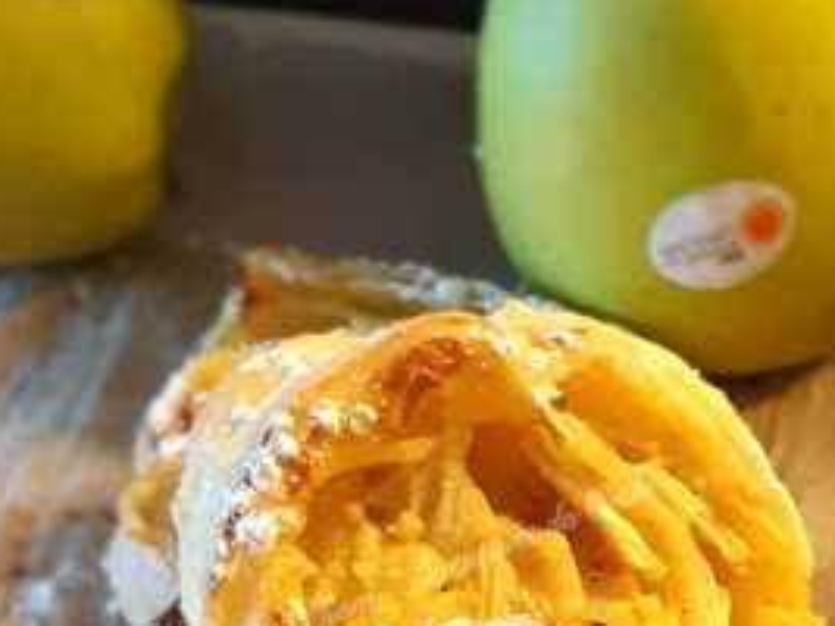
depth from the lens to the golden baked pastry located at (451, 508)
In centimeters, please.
36.2 centimeters

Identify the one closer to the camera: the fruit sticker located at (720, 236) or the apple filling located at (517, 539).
The apple filling

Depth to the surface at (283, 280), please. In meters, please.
0.464 meters

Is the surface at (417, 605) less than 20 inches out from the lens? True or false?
True

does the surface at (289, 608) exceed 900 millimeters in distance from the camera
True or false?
False

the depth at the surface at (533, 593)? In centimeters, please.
35.9 centimeters

